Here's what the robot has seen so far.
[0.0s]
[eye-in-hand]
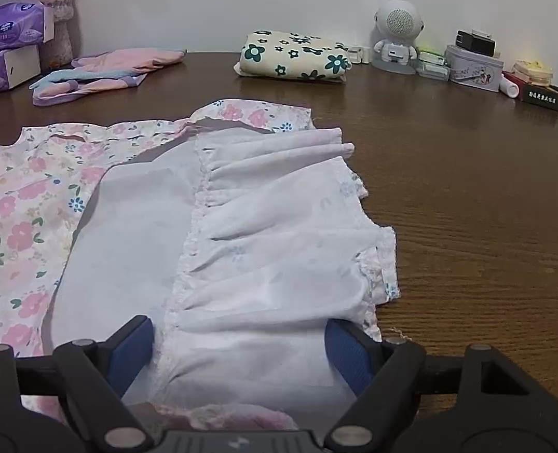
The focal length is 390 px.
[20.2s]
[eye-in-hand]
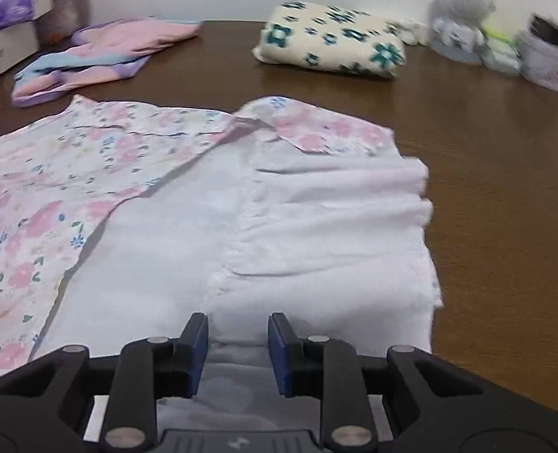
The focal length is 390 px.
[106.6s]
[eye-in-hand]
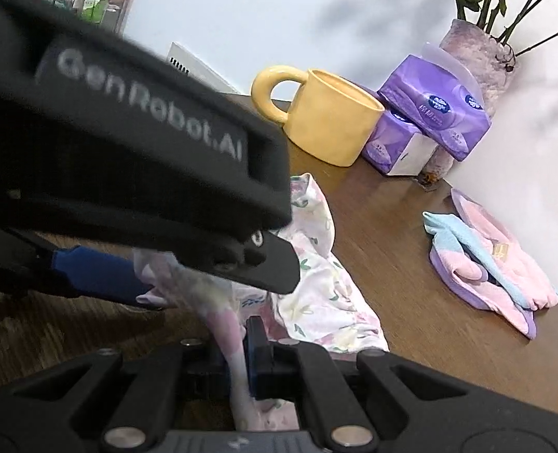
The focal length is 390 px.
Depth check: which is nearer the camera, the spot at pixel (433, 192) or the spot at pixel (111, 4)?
The spot at pixel (433, 192)
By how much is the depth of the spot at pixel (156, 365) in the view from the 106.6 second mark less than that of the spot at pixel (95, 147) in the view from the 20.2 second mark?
0.19 m
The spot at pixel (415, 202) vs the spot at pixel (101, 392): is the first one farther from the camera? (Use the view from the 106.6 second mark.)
Yes
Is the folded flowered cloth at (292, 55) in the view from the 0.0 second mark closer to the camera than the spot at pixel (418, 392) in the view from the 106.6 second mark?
No
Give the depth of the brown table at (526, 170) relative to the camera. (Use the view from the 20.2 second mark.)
0.28 m
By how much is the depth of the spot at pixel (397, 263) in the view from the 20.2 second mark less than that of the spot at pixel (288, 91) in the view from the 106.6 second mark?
0.67 m
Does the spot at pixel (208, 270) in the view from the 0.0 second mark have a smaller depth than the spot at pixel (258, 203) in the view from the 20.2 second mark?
Yes
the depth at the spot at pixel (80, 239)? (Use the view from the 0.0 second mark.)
0.21 m
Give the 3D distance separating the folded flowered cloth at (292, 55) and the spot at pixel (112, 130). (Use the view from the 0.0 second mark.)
0.28 m
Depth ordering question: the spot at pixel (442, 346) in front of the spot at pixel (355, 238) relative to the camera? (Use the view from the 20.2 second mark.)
Yes
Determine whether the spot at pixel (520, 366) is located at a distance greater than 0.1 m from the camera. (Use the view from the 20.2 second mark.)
Yes
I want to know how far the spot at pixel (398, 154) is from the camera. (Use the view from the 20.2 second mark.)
0.26 m
